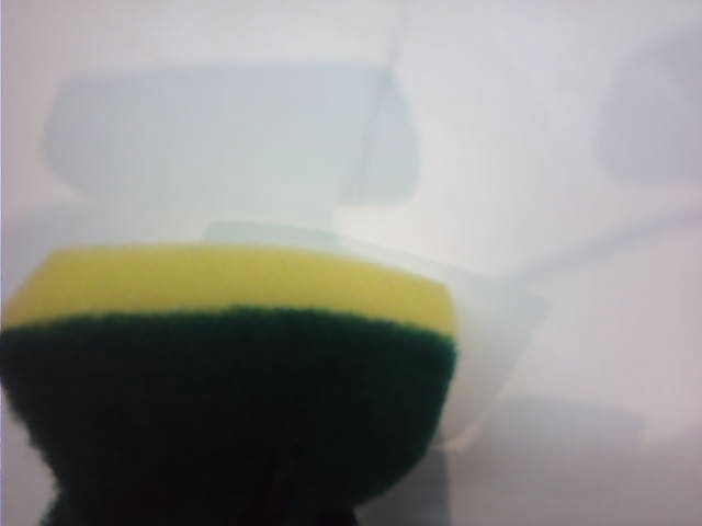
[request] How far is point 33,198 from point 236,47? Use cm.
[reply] 6.1
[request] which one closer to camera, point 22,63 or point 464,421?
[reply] point 464,421
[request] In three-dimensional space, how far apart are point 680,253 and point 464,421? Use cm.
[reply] 4.9
